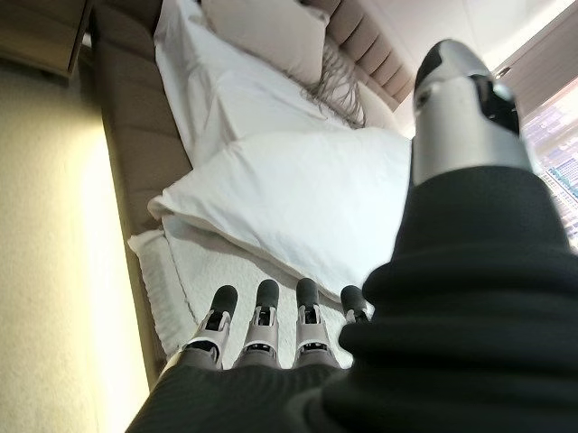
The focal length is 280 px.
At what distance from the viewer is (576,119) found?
1.933 meters

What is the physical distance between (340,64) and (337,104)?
19.8 cm

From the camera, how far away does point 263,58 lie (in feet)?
3.397

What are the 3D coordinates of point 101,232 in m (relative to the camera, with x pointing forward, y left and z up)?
(0.637, 0.431, -0.019)

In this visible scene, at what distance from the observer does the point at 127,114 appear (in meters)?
0.677

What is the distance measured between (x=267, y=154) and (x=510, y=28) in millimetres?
2333

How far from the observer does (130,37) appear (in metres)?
0.855

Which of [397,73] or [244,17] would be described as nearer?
[244,17]

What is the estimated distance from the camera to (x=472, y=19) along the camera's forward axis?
175.2cm

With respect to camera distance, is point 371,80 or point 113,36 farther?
point 371,80

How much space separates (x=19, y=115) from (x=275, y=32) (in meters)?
0.837

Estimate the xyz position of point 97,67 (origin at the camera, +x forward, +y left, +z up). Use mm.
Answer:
(756, 528, 433)

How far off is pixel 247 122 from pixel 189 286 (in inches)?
17.03

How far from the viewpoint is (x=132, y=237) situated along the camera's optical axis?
522mm

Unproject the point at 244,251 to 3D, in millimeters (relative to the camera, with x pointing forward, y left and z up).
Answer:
(466, 75, -47)

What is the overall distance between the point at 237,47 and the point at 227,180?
0.719m

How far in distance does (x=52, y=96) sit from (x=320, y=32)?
1.038 metres

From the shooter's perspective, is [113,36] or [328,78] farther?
[328,78]

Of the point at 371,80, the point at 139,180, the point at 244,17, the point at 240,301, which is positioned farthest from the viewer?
the point at 371,80

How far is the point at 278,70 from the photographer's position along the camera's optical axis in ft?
3.627

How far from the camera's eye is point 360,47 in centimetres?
156.4

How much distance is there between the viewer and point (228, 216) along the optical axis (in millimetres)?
451

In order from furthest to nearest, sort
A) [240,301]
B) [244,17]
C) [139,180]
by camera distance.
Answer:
[244,17]
[139,180]
[240,301]
